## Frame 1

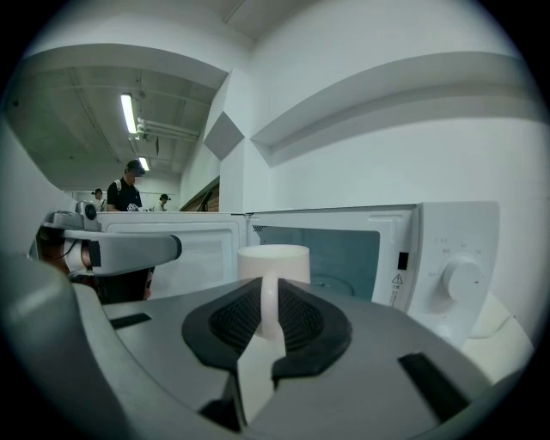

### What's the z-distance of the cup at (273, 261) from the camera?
11.3cm.

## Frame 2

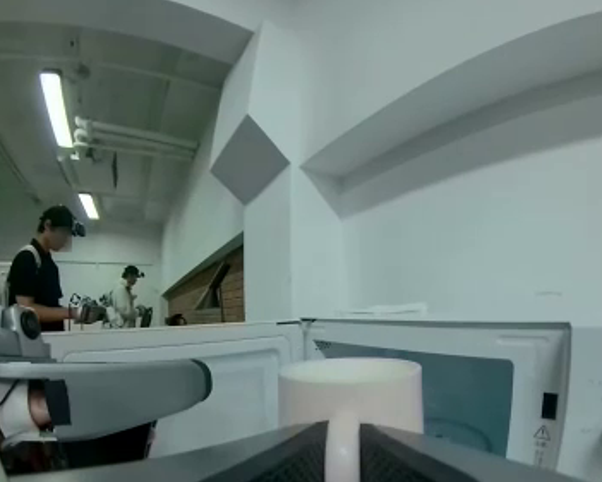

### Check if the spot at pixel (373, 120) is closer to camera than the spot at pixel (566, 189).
No.

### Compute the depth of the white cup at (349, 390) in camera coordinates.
10.0cm.

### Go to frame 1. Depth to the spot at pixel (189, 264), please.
25.8cm.

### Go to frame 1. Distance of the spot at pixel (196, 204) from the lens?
263.7cm.

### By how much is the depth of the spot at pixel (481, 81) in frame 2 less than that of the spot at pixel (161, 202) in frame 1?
253.8cm.

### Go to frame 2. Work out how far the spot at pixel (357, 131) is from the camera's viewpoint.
66.6cm.

